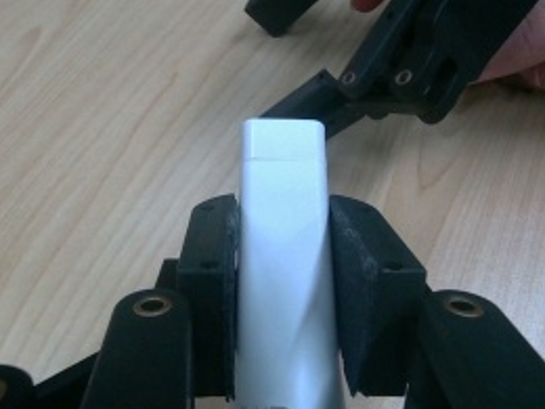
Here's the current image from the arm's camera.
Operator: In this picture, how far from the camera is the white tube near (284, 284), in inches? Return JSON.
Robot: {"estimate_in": 3.4}
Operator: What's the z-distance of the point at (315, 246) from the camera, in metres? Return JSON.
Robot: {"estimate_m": 0.088}
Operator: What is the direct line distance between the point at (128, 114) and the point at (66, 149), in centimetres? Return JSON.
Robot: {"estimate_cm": 3.3}
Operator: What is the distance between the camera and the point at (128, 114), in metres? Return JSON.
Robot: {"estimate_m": 0.211}
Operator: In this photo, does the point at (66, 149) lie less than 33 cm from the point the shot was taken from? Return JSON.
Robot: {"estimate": true}
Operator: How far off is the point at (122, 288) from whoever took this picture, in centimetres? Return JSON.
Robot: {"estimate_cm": 16.2}
